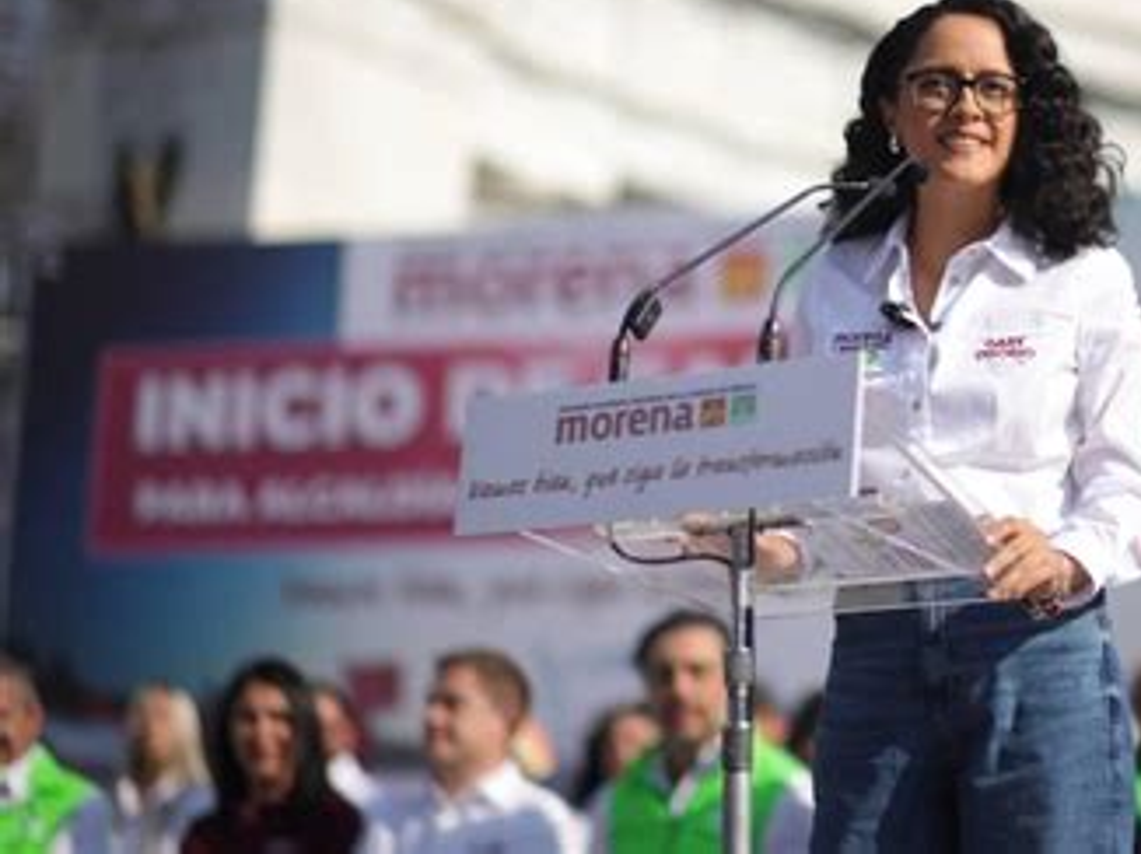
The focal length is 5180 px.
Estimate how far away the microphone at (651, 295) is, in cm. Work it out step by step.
Edge pixels: (605, 378), (879, 183)
Actual span across the line of sight ≈ 49.1 cm
Apparent span = √((879 - 605)² + (378 - 183)²) = 336 px
Depth = focal length × actual span / apparent span = 5180 × 49.1 / 336 = 757.0 cm
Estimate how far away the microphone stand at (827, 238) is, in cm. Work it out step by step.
Edge pixels: (912, 161), (757, 360)
Actual span across the line of sight ≈ 37.8 cm
Apparent span = √((912 - 757)² + (360 - 161)²) = 252 px
Depth = focal length × actual span / apparent span = 5180 × 37.8 / 252 = 777.0 cm
